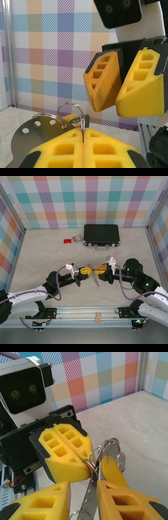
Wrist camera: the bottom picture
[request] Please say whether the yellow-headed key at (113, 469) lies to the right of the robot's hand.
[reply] yes
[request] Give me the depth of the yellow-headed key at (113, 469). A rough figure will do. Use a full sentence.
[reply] The camera sees the yellow-headed key at (113, 469) at a depth of 12 cm.
